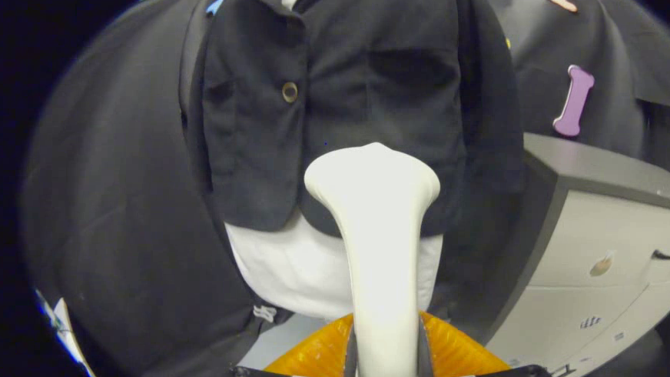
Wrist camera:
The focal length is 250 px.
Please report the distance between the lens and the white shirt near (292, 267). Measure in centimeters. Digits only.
36.5
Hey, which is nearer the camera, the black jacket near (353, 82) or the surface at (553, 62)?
black jacket near (353, 82)
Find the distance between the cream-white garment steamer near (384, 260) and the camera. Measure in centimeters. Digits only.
12.4
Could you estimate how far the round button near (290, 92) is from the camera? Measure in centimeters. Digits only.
28.8
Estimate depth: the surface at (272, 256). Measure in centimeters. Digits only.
37.5
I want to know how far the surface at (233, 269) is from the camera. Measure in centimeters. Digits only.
121.2
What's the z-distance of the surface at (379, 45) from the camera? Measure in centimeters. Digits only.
24.4
